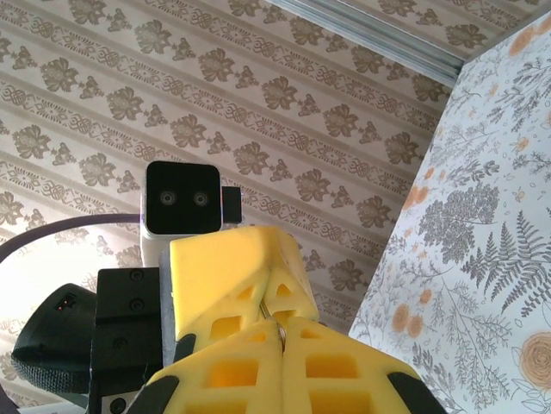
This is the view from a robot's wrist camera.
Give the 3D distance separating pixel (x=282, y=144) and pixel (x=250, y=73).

It comes to 0.153 m.

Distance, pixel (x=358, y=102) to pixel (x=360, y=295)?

approx 0.393 m

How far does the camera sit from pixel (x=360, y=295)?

The camera is 0.691 m from pixel (x=360, y=295).

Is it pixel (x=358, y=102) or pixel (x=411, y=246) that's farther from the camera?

Probably pixel (x=358, y=102).

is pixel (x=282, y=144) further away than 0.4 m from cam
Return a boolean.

true

